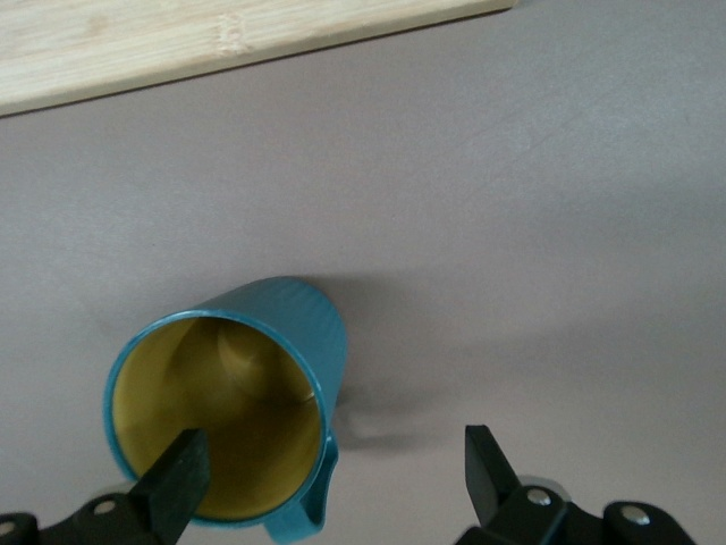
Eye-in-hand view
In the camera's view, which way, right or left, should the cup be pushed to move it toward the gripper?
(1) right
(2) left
(1) right
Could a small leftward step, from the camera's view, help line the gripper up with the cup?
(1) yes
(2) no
(1) yes
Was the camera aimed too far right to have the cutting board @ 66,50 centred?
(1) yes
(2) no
(1) yes
